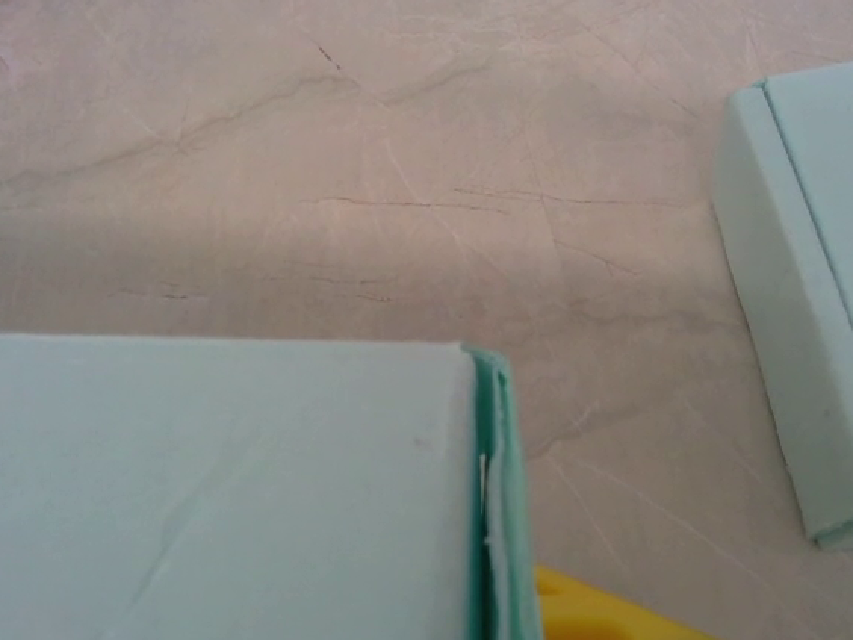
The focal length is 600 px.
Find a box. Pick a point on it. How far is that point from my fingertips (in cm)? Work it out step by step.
Where the fingertips would meet: pixel (472, 589), depth ≈ 9.3 cm
Box: pixel (835, 195), depth ≈ 12.5 cm
Ahead = object depth - fingertip depth = 12.5 - 9.3 = 3.2 cm
Right of the fingertips ≈ 7.7 cm
Down from the fingertips ≈ -7.1 cm
Distance = √(ahead² + right² + down²) = √(3.2² + 7.7² + (-7.1)²) = 11.0 cm
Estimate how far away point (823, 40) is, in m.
0.193
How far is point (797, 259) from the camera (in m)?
0.121
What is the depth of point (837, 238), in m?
0.121
